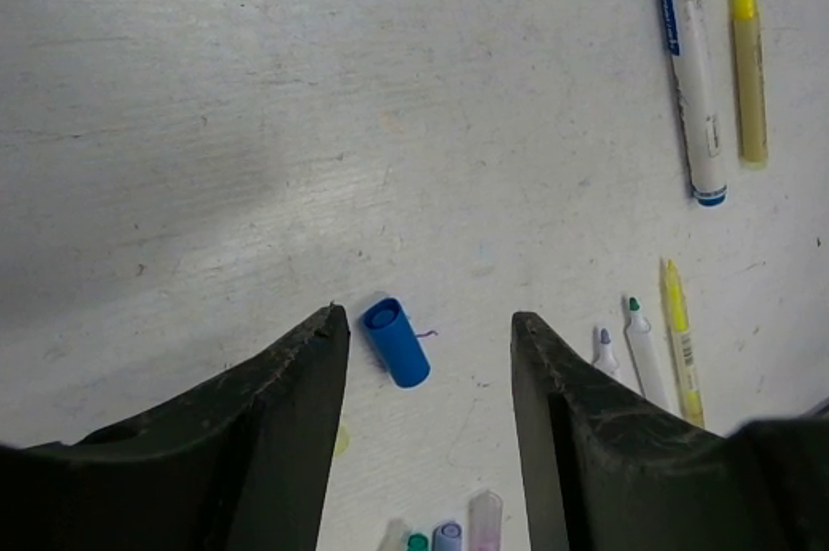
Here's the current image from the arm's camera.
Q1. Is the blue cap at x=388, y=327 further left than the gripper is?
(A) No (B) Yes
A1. (B) Yes

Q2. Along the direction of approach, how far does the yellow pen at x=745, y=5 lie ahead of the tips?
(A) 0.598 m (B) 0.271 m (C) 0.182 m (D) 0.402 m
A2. (C) 0.182 m

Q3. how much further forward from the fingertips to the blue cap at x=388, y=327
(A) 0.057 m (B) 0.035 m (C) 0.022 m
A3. (B) 0.035 m

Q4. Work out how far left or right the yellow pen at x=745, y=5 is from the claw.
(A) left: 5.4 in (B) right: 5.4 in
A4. (B) right: 5.4 in

